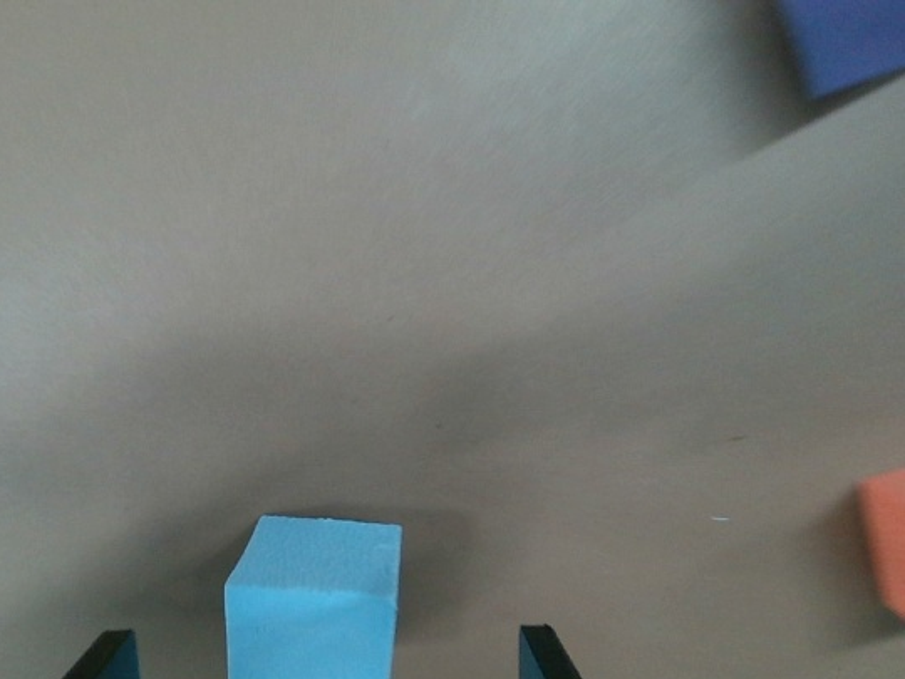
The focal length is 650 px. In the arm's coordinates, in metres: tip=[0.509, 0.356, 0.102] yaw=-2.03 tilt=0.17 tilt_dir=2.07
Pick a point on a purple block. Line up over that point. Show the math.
Purple block: at (845, 37)
Where the gripper would land: (367, 488)
Gap right in the picture ≈ 0.150 m
Gap up in the picture ≈ 0.155 m
Picture right, in the arm's axes = (cos(yaw), sin(yaw)) = (cos(-2.03), sin(-2.03)) = (-0.443, -0.896)
Picture up, in the arm's axes = (-sin(yaw), cos(yaw)) = (0.896, -0.443)
Move = gap right · picture right + gap up · picture up = 0.150 · (-0.443, -0.896) + 0.155 · (0.896, -0.443) = (0.072, -0.203) m
Target = tip + move = (0.509, 0.356) + (0.072, -0.203) = (0.581, 0.153) m
Length of the move = √(0.072² + (-0.203)²) = 0.215 m
Lined up before moving (within 0.02 m)? 0.215 ≥ 0.02, so no
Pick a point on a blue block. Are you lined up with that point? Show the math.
Blue block: at (314, 631)
Where the gripper would land: (367, 488)
Gap right in the picture ≈ -0.011 m
Gap up in the picture ≈ -0.021 m
Picture right, in the arm's axes = (cos(yaw), sin(yaw)) = (cos(-2.03), sin(-2.03)) = (-0.443, -0.896)
Picture up, in the arm's axes = (-sin(yaw), cos(yaw)) = (0.896, -0.443)
Move = gap right · picture right + gap up · picture up = -0.011 · (-0.443, -0.896) + (-0.021) · (0.896, -0.443) = (-0.014, 0.019) m
Target = tip + move = (0.509, 0.356) + (-0.014, 0.019) = (0.495, 0.375) m
Length of the move = √((-0.014)² + 0.019²) = 0.024 m
Lined up (within 0.02 m)? 0.024 ≥ 0.02, so no
